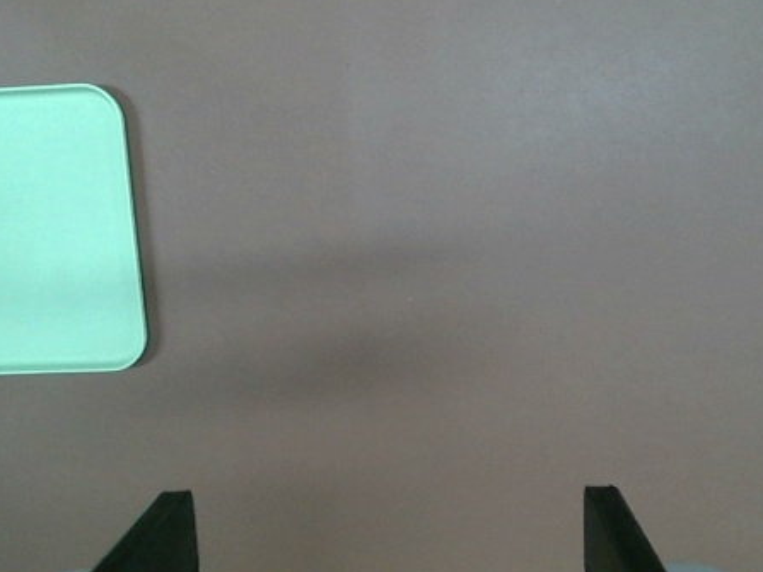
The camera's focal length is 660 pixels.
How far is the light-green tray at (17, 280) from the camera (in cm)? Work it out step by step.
True size ≈ 26.8 cm
Edges: (6, 89), (16, 372)
Apparent size = sqrt((16 - 6)^2 + (372 - 89)^2) = 283 px
Depth = focal length * true size / apparent size = 660 * 26.8 / 283 = 62.5 cm
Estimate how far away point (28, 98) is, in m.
0.596
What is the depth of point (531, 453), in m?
0.630
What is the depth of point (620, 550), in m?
0.119
